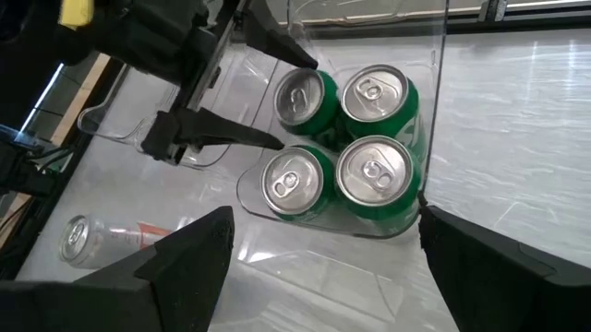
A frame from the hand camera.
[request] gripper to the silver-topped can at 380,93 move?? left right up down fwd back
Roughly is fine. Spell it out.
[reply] fifty-two millimetres right, twenty-six millimetres up, one hundred forty-eight millimetres forward
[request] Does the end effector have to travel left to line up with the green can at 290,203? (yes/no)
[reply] yes
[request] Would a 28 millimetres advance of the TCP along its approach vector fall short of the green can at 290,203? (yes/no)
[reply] yes
